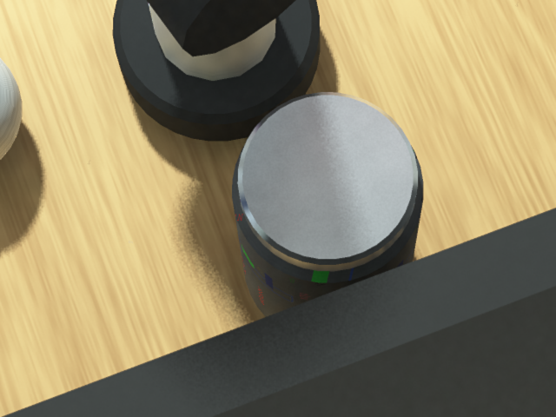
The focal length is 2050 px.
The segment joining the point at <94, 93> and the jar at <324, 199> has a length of 21.3 centimetres.
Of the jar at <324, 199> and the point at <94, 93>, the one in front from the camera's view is the jar at <324, 199>.
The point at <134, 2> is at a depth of 99.1 centimetres.
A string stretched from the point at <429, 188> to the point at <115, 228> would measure 15.4 centimetres.
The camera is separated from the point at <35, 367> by 98.0 centimetres.
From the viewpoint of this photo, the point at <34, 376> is 97.9 centimetres away.
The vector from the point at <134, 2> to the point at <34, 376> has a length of 18.6 centimetres.
